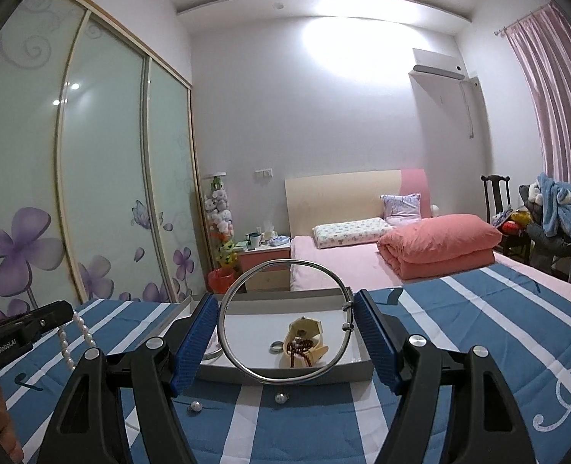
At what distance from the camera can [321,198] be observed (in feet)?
7.207

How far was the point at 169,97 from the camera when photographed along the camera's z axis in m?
1.678

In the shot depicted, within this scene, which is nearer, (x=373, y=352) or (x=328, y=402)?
(x=373, y=352)

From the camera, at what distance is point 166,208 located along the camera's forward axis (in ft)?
5.402

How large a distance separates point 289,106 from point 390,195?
1.323 meters

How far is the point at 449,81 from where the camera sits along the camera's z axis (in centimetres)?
192.8

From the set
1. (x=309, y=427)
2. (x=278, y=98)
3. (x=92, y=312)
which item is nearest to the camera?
(x=309, y=427)

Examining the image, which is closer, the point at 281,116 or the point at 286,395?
the point at 286,395

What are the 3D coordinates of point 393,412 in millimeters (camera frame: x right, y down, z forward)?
(109, 183, 167)

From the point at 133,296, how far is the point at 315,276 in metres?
1.114

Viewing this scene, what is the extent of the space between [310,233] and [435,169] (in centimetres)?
156.5

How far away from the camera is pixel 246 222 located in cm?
233.1

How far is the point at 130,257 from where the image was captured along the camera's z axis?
120.4 cm

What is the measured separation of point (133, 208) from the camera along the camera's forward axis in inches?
50.43

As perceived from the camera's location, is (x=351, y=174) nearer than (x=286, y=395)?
No

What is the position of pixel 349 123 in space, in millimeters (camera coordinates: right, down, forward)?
(632, -1080, 2120)

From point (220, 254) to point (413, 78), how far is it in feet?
9.380

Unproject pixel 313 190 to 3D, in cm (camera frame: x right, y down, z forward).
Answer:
(26.4, -39.4, 219.5)

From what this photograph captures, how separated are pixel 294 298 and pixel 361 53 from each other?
273.1 centimetres

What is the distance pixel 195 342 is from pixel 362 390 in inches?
8.80

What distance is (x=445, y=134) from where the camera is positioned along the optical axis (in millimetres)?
2058

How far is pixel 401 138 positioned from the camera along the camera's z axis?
82.95 inches

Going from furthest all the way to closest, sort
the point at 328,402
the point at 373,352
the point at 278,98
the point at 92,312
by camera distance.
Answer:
the point at 278,98 > the point at 92,312 > the point at 328,402 > the point at 373,352
